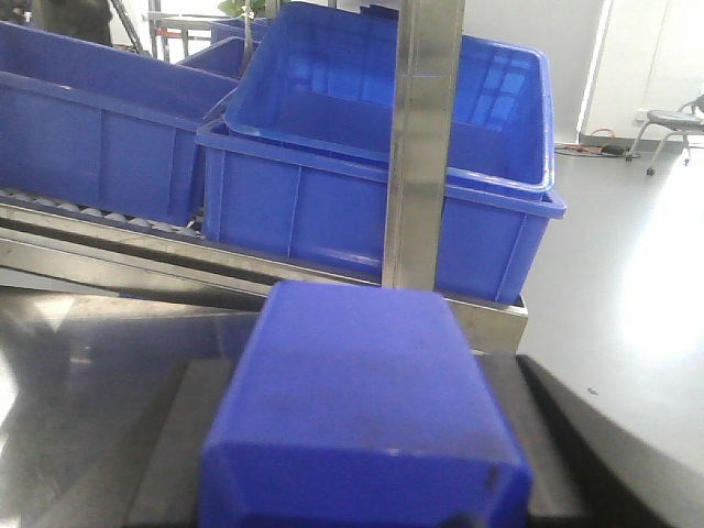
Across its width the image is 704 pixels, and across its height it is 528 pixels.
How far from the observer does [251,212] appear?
0.720m

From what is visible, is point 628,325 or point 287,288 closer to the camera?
point 287,288

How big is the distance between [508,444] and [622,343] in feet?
6.733

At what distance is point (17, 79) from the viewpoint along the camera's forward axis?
2.342 ft

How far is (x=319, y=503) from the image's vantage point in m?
0.071

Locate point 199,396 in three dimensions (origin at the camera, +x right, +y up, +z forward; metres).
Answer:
(-0.025, -0.025, 0.092)

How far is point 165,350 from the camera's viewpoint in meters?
0.592

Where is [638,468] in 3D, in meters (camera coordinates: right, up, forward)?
(0.039, -0.030, 0.074)

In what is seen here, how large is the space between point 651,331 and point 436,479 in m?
2.185

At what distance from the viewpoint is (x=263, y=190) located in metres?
0.704

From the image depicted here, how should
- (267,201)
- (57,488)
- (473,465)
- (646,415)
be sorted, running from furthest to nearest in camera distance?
(646,415)
(267,201)
(57,488)
(473,465)

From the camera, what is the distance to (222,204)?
28.36 inches

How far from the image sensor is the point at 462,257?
70.7 centimetres

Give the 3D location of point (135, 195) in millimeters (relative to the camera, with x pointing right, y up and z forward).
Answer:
(-308, 73, 785)

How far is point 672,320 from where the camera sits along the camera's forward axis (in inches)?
80.13

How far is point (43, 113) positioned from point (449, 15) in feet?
1.804

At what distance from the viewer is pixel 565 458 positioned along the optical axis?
85mm

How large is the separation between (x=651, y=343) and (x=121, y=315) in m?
1.816

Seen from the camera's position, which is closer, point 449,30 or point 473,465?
point 473,465

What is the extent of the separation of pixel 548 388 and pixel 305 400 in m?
0.046

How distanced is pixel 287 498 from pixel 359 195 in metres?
0.625

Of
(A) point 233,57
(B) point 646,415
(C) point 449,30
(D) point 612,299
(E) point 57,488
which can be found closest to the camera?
(E) point 57,488
